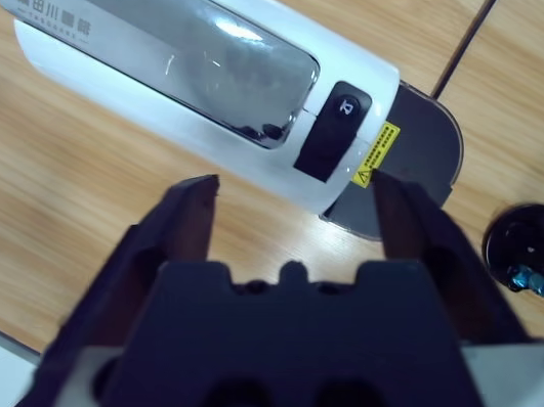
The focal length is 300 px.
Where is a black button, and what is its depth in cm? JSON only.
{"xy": [347, 106], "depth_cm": 14.5}
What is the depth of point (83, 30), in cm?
14.2
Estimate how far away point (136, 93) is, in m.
0.153
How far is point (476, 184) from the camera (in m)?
0.371
